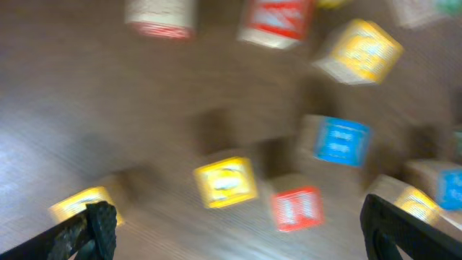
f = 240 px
- how far ahead of the gripper tips is the yellow cube at column 225, row 180 along its axis
Round it.
- 7cm or so.
- What's the fingertip-to-target distance if the target is the red cube at column 296, row 208? Round it.
- 9cm in a straight line.
- Is the arm lined up on the yellow cube at column 225, row 180, give or take 2cm?
- nope
